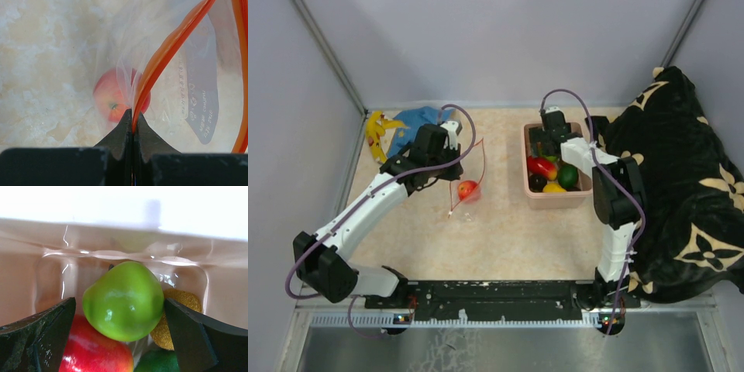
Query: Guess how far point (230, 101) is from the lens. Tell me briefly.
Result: From the viewpoint of this photo, point (230, 101) is 36.3 centimetres away.
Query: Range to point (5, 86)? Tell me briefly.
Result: Measured from the camera, point (5, 86) is 31.3 centimetres away.
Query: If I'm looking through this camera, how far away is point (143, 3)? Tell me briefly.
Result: Along the camera's viewing axis, point (143, 3) is 33.1 centimetres out.
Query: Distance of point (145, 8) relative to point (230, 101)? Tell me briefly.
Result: distance from point (230, 101) to point (145, 8) is roughly 24.1 centimetres
